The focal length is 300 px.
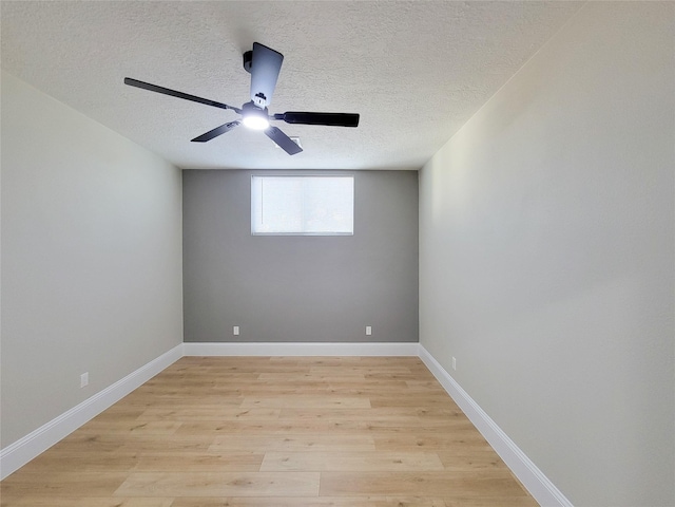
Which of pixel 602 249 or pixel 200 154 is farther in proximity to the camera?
pixel 200 154

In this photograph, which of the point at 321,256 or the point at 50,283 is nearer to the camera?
the point at 50,283

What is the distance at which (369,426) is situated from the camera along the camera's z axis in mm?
2422

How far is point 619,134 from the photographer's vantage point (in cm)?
120

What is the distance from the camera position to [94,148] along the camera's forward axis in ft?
8.45

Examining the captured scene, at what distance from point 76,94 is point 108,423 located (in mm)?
2531

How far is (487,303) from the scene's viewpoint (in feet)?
7.33

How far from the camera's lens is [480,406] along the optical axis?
2.33 m

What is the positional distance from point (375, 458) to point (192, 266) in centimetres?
329

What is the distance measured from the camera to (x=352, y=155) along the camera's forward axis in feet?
11.5

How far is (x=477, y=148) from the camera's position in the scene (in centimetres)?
241

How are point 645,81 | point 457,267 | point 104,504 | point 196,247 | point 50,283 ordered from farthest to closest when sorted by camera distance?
point 196,247, point 457,267, point 50,283, point 104,504, point 645,81

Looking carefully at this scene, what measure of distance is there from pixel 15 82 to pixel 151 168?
1493 millimetres

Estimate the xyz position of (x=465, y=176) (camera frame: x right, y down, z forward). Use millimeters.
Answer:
(1119, -668, 2639)

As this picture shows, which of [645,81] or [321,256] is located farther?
[321,256]

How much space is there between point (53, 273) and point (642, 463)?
3423 mm

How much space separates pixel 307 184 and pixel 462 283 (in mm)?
2472

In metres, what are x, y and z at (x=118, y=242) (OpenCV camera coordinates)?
(-2.09, -0.11, 2.88)

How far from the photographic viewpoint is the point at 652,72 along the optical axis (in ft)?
3.54

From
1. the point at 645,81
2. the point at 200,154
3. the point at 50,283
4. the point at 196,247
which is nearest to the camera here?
the point at 645,81

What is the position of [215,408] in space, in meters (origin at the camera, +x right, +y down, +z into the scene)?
(-1.09, 1.39, 2.71)

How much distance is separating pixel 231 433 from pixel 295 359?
1.67 m

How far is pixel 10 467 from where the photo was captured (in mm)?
1868
